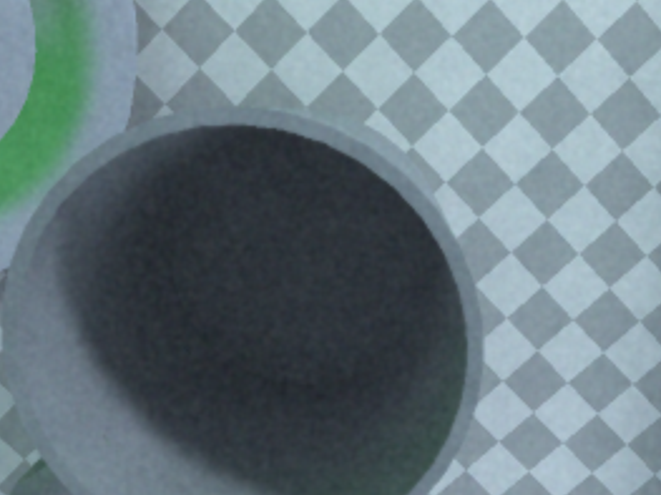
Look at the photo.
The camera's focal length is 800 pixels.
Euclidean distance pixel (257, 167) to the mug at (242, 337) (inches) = 2.1
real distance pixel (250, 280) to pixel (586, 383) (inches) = 4.5
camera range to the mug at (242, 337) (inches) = 10.0
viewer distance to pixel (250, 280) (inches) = 9.9
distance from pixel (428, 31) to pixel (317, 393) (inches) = 4.5
